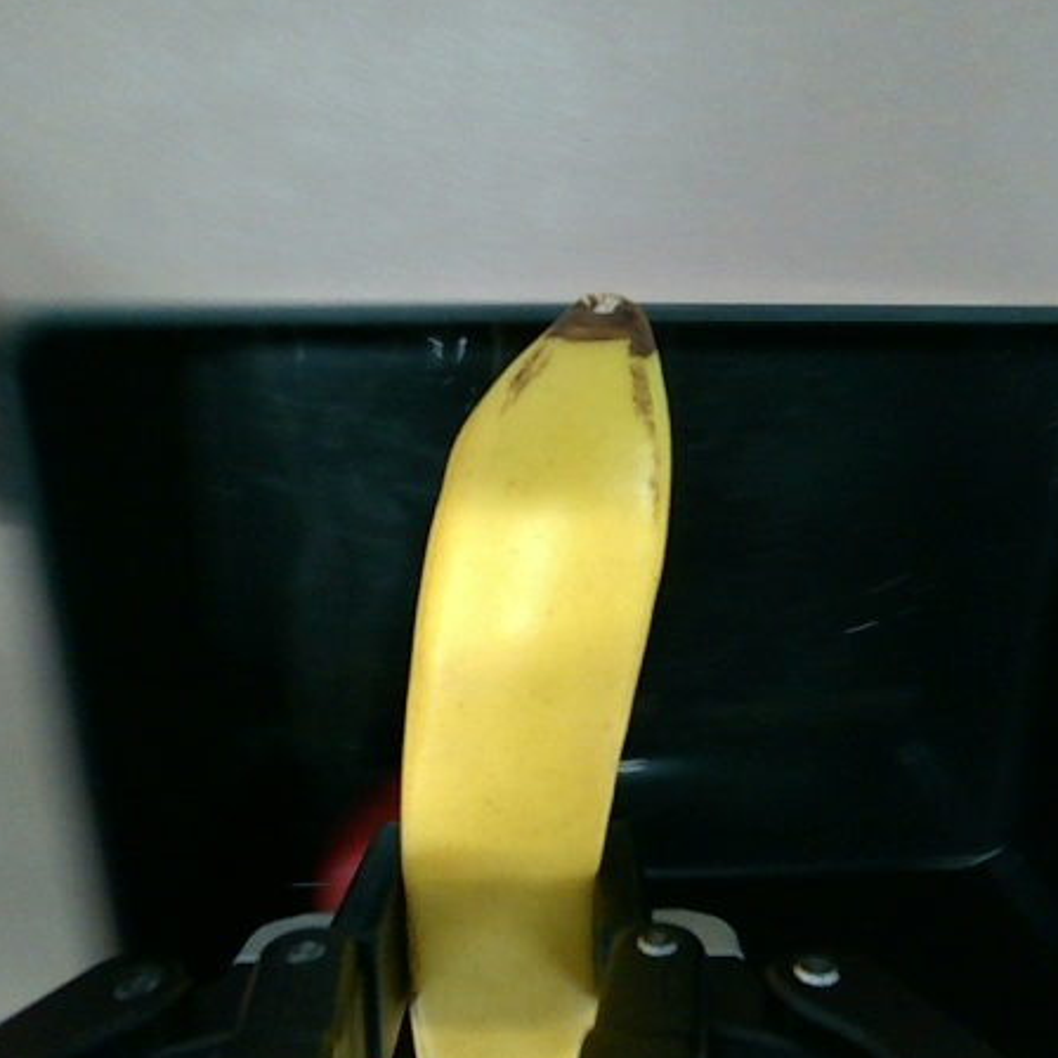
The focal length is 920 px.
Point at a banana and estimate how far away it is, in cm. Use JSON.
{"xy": [549, 530], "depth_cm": 13.2}
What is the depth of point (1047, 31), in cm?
28.2
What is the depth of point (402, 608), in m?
0.329
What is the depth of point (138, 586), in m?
0.267
